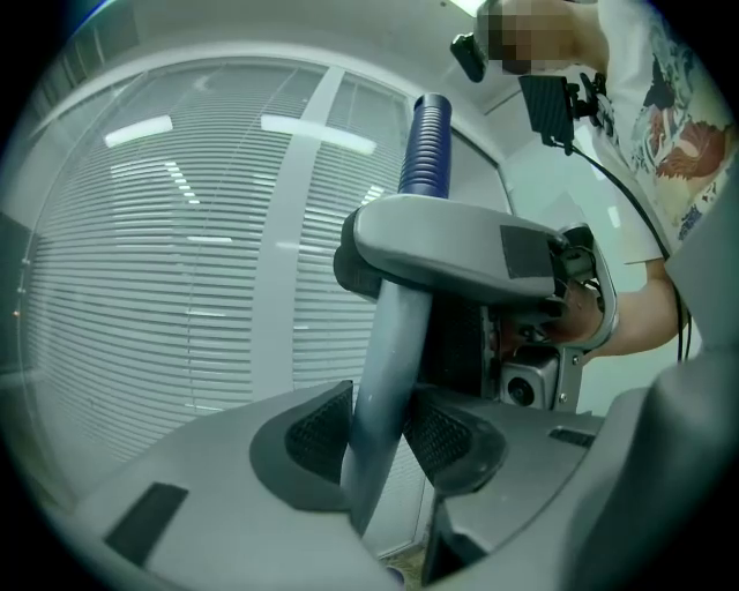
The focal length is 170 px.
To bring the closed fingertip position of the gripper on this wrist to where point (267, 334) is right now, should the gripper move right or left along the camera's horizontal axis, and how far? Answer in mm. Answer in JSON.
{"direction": "left", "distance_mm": 238}

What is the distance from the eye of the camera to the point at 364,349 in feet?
1.415

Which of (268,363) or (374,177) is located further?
(374,177)

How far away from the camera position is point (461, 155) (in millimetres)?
975

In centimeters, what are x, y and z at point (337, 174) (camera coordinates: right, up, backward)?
(-11.0, 36.4, -46.2)

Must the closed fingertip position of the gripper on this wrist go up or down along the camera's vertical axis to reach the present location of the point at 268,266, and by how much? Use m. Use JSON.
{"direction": "up", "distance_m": 0.118}

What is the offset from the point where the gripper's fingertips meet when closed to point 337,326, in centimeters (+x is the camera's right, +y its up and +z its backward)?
(-9.5, -2.2, -30.0)

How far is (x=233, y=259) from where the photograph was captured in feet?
1.068

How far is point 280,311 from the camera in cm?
35.4

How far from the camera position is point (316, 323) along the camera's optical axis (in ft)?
1.280

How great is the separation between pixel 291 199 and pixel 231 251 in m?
0.196

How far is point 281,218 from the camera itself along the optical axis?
37.6 centimetres

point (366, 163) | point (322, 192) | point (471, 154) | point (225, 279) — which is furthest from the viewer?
point (471, 154)

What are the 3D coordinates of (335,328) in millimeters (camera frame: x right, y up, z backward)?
(-92, -81, -407)

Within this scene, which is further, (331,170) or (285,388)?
(331,170)

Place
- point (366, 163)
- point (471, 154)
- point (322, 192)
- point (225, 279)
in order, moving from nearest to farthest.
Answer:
point (225, 279) < point (322, 192) < point (366, 163) < point (471, 154)

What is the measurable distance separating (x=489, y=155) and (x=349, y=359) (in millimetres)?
1778

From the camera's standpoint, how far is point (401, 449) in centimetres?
43.4

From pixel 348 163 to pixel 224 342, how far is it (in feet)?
1.990

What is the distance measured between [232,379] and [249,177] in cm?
49.9

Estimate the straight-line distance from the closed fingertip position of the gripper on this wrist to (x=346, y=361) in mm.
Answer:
326

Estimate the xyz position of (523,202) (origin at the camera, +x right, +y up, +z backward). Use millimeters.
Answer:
(1125, 695, -981)

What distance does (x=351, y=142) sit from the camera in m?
0.501

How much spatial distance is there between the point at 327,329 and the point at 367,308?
116 millimetres

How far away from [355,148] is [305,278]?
0.498 metres

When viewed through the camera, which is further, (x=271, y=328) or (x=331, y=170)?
(x=331, y=170)

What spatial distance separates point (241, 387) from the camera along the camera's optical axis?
0.977 ft
